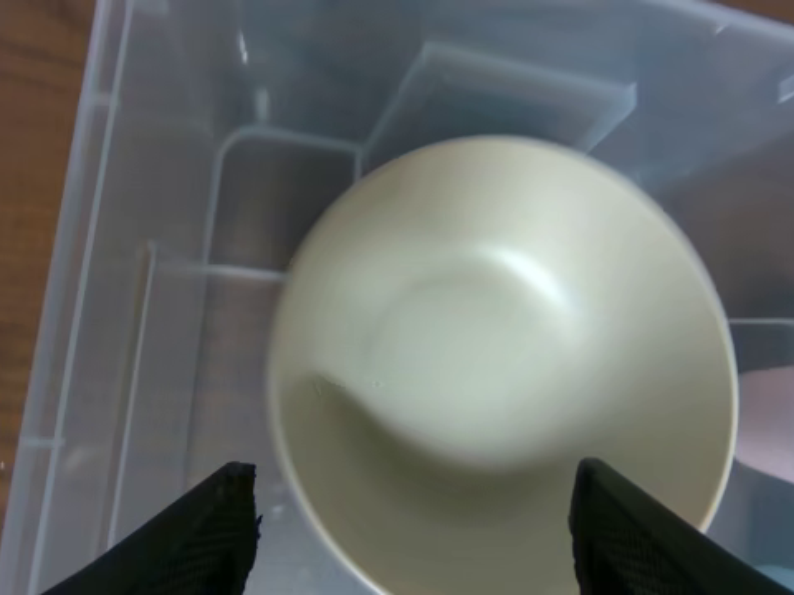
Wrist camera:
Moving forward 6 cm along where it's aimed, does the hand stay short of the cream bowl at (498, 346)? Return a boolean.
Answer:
true
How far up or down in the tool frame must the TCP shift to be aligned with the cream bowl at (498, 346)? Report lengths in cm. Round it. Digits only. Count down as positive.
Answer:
6
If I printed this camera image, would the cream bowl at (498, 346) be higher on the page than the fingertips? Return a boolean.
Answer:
true
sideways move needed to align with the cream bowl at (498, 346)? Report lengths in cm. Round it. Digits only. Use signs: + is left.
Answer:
-4
